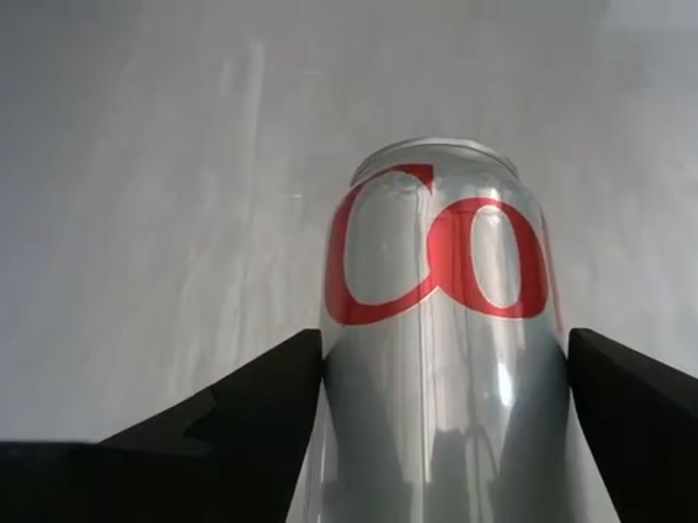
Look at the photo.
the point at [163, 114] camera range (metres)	0.22
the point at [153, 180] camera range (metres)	0.20
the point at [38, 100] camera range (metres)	0.22
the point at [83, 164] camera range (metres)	0.21
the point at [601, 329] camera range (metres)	0.16
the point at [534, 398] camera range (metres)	0.08
